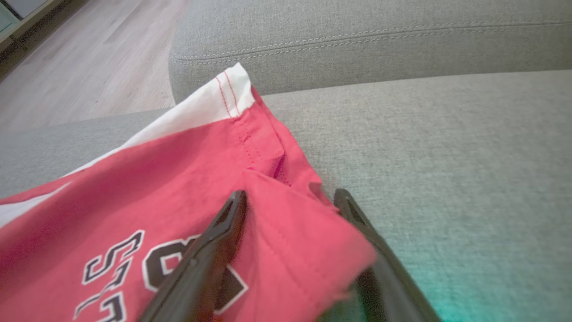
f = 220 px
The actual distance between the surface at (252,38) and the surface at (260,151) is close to 203 millimetres.
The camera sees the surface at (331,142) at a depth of 121 millimetres.
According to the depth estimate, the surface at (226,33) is 263 millimetres from the camera.
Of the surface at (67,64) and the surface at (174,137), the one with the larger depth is the surface at (67,64).
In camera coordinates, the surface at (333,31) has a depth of 236 millimetres.
